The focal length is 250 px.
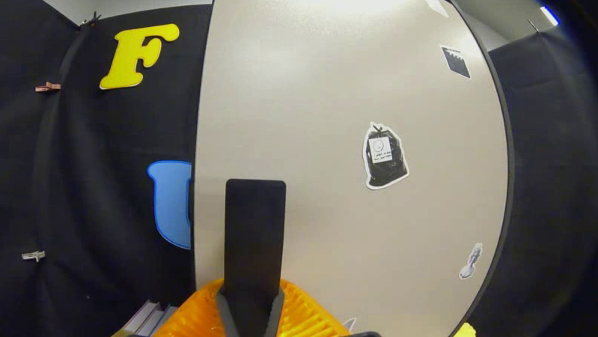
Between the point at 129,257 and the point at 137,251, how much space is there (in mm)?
41

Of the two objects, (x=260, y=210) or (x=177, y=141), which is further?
(x=177, y=141)

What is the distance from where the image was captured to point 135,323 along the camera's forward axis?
25.4 cm

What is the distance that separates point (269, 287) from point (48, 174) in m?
0.890

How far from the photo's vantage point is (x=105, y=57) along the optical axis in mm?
563

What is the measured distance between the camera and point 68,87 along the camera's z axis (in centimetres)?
52.4

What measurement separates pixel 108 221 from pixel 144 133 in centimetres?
32.6

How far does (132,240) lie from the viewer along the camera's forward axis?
54.8 centimetres

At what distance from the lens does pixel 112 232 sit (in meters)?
0.531

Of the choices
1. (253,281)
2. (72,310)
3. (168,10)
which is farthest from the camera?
(168,10)

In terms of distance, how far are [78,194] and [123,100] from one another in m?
0.378

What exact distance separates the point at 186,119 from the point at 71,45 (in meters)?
0.744

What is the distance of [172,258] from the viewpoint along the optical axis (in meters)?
0.572

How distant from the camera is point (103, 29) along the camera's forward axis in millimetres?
563

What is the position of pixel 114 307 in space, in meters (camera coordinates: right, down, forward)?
(-0.578, 0.540, 0.493)

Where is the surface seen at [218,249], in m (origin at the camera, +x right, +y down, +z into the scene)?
(-0.054, 0.063, 0.150)

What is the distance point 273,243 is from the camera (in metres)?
0.123

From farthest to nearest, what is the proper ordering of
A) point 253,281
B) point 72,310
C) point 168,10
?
point 168,10 > point 72,310 > point 253,281

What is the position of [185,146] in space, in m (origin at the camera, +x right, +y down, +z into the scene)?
(-0.309, -0.071, 0.605)

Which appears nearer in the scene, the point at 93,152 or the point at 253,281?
the point at 253,281

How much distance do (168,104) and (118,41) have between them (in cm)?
40.4

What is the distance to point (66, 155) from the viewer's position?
0.512m
